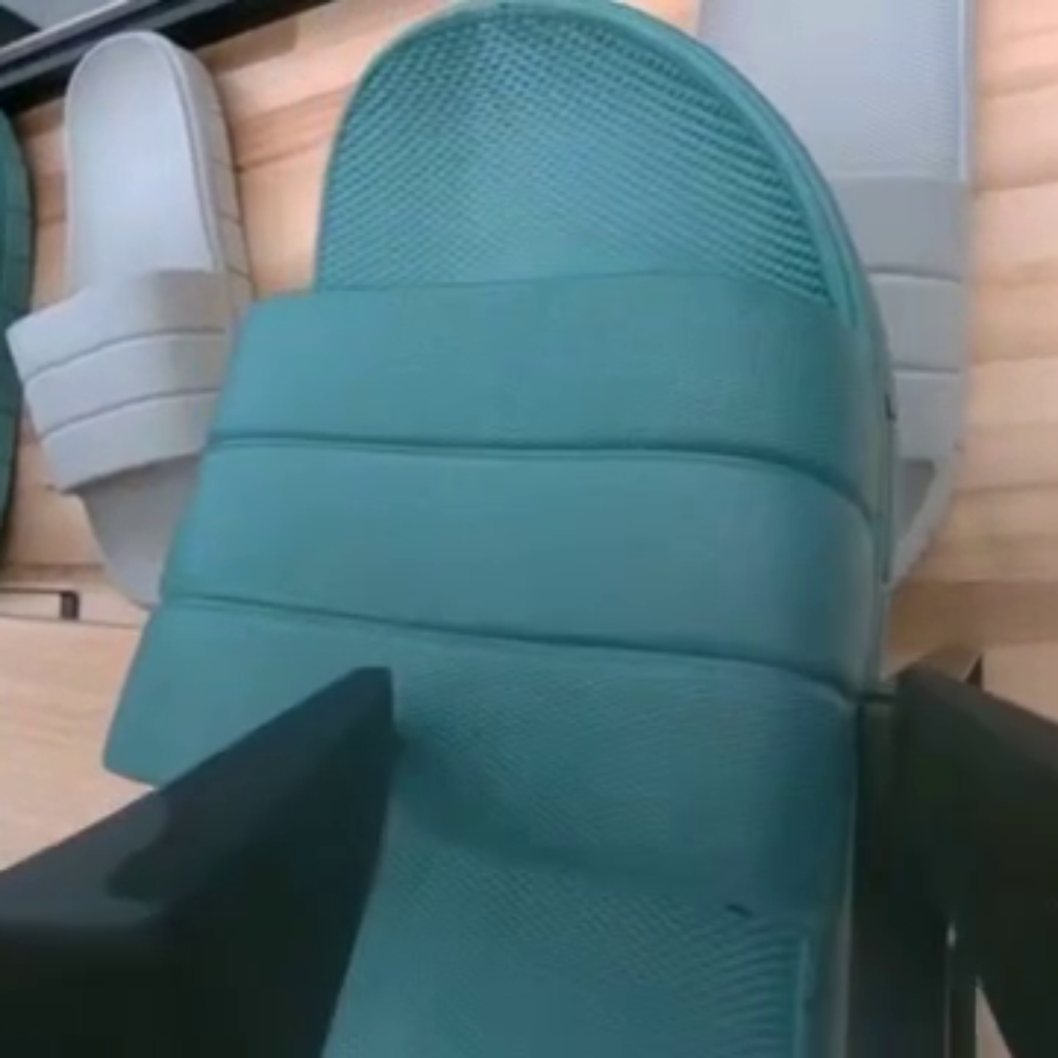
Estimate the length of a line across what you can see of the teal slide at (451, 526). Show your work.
Real size ≈ 9.3 cm
Endpoints: (199, 494), (884, 582)
Size in the image = sqrt((884 - 199)^2 + (582 - 494)^2) = 691 px
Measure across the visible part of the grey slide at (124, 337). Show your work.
Real size ≈ 20.1 cm
Endpoints: (84, 505), (193, 56)
Size in the image = sqrt((193 - 84)^2 + (505 - 56)^2) = 462 px
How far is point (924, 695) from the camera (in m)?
0.101
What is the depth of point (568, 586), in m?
0.113
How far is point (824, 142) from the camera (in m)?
0.279
